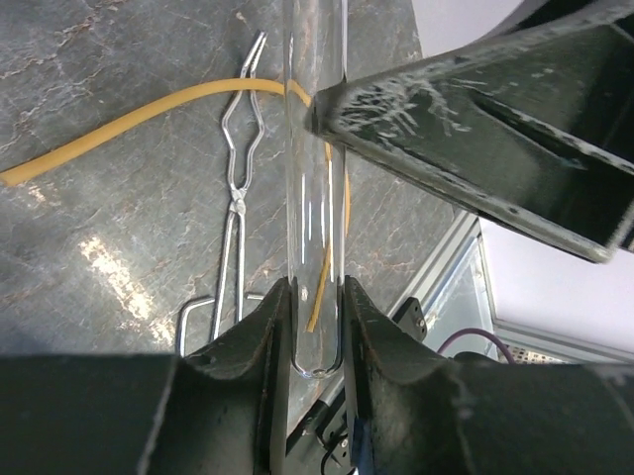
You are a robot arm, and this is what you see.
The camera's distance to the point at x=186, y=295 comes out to 26.3 centimetres.
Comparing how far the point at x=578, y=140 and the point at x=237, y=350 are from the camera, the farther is the point at x=578, y=140.
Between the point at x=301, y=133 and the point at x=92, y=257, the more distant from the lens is the point at x=92, y=257.
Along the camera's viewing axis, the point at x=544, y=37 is 9.6 centimetres out.
